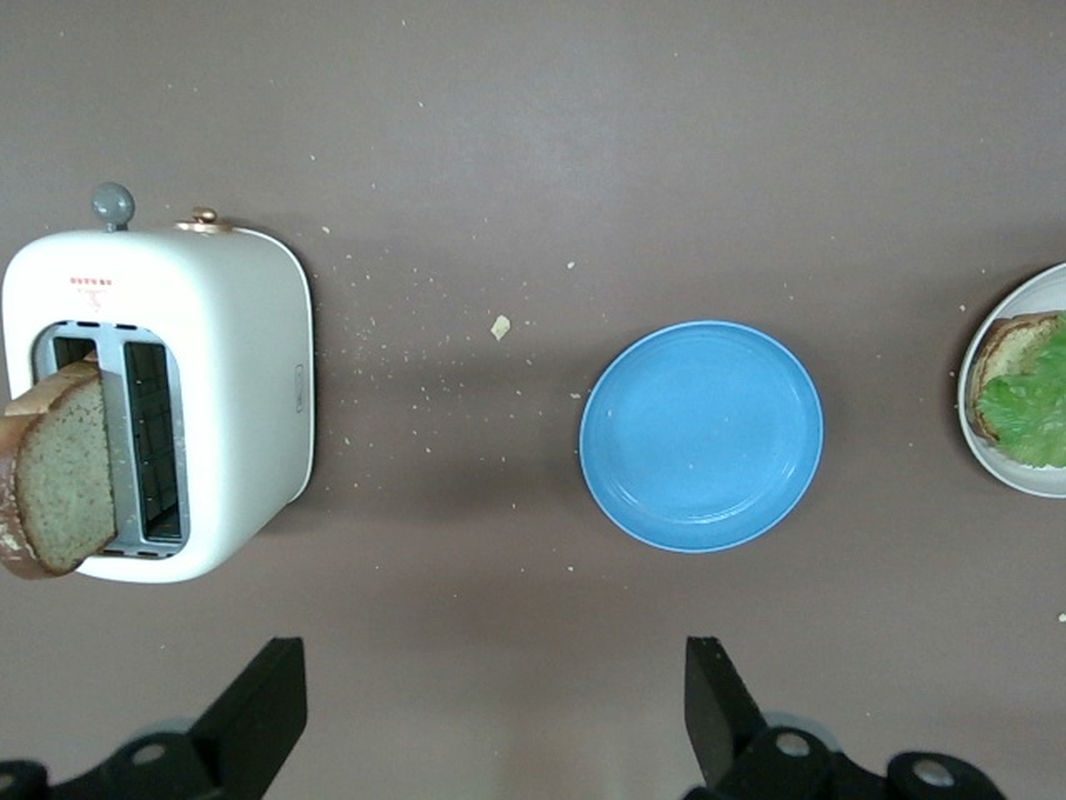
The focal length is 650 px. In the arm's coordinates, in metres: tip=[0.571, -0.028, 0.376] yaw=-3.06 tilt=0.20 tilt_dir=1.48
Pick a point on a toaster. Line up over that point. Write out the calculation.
Toaster: pixel (219, 402)
Spot straight below the gripper: (541, 351)
Offset right in the picture ≈ -0.190 m
Offset up in the picture ≈ 0.004 m
Picture right, in the arm's axes = (cos(yaw), sin(yaw)) = (cos(-3.06), sin(-3.06)) = (-0.997, -0.082)
Picture up, in the arm's axes = (-sin(yaw), cos(yaw)) = (0.082, -0.997)
Move = offset right × picture right + offset up × picture up = -0.190 × (-0.997, -0.082) + 0.004 × (0.082, -0.997) = (0.190, 0.012) m
New position = tip + move = (0.571, -0.028) + (0.190, 0.012) = (0.761, -0.016) m
Distance to move = √(0.190² + 0.012²) = 0.190 m
Lined up before the move (within 0.02 m)? 0.190 ≥ 0.02, so no
